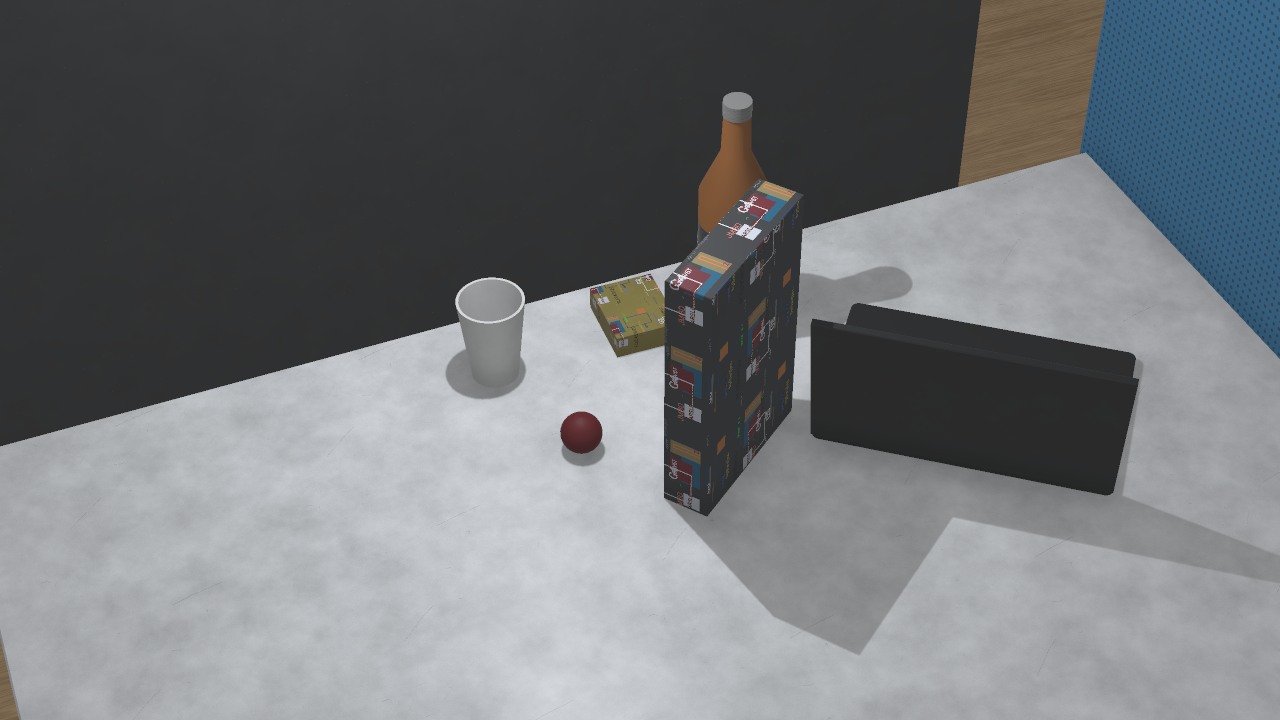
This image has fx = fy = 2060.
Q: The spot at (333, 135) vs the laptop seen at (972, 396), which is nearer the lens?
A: The laptop seen at (972, 396)
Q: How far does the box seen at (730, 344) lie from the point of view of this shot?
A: 1.95 meters
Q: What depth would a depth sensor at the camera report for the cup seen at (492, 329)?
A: 2.14 meters
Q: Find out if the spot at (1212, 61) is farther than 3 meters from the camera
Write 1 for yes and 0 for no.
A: 0
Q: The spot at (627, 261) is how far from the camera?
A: 2.75 meters
